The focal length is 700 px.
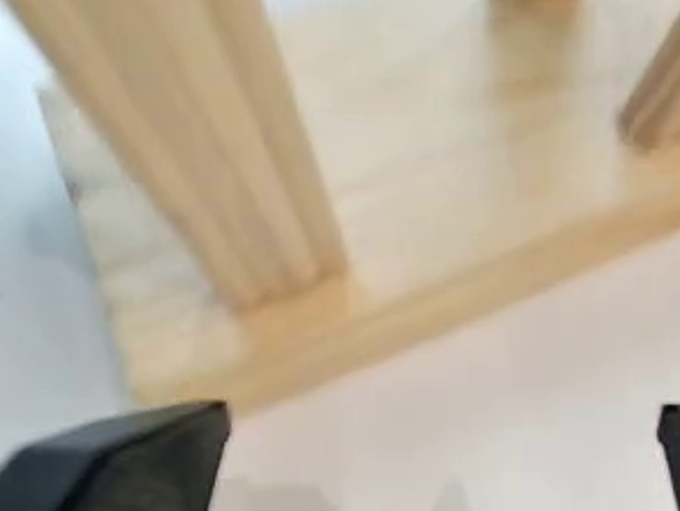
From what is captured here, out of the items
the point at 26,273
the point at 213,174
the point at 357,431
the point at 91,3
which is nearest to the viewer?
the point at 91,3

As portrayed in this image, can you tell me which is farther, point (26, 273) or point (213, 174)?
point (26, 273)

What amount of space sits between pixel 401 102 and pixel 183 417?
0.546 ft

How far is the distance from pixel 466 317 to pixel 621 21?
12.3cm

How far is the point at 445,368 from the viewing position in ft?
0.64

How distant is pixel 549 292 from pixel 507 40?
92mm

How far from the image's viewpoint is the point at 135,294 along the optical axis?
0.20 metres

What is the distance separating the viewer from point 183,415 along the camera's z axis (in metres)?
0.09

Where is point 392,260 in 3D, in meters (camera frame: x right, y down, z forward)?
(0.014, 0.001, 0.196)

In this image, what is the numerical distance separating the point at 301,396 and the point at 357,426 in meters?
0.02

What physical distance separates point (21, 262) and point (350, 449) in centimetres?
12.3

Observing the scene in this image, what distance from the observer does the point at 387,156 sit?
0.22m

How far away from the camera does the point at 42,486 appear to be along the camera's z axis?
0.07 m

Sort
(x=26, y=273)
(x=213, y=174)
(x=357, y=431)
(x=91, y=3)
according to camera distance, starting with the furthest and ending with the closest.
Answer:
(x=26, y=273), (x=357, y=431), (x=213, y=174), (x=91, y=3)

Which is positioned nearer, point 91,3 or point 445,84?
point 91,3

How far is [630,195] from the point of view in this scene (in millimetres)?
202

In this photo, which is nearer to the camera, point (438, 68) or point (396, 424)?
point (396, 424)

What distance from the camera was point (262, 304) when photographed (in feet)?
0.63

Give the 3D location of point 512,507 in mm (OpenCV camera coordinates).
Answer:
(44, 63, 167)

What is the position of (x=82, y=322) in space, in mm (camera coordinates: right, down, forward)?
(-76, 21, 218)

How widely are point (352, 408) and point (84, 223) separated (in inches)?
3.75

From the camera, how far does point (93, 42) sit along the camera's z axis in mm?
124

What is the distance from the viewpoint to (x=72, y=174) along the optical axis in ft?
0.77
